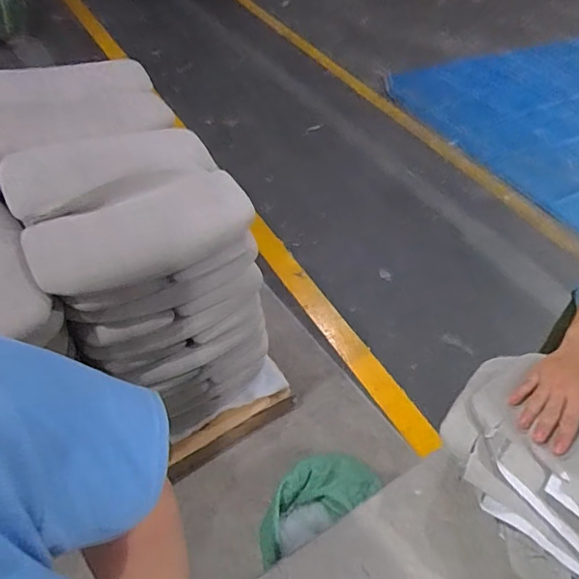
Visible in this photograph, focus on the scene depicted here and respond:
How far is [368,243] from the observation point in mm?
2196

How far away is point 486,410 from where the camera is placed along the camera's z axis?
0.702 m

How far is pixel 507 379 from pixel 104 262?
0.749m

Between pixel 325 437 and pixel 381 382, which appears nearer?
pixel 325 437

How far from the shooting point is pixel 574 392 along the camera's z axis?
0.702 m

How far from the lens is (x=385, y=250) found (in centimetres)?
216.8

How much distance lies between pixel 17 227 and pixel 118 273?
23.0 centimetres

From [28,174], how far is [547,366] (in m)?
1.043

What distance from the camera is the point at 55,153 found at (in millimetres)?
1072

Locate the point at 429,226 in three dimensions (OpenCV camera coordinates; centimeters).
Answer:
(64.7, -29.2, 226.7)

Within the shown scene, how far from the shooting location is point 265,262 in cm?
193.8

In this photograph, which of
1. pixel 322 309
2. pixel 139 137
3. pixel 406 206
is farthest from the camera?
pixel 406 206

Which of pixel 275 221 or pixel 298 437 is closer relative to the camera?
pixel 298 437

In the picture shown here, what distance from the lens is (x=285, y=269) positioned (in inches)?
77.61

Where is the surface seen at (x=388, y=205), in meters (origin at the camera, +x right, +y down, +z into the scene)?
(0.481, -0.406, 2.383)

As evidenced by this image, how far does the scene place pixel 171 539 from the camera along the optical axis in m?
0.431

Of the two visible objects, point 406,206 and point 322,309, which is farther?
point 406,206

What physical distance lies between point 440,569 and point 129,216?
0.825 metres

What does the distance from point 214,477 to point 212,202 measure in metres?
0.853

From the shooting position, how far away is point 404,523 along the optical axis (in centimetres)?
68.2

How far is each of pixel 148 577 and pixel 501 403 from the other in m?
0.516

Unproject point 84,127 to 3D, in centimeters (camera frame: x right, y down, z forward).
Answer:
(-47.2, -37.3, 113.4)

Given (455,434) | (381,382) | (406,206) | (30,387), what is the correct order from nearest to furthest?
(30,387), (455,434), (381,382), (406,206)
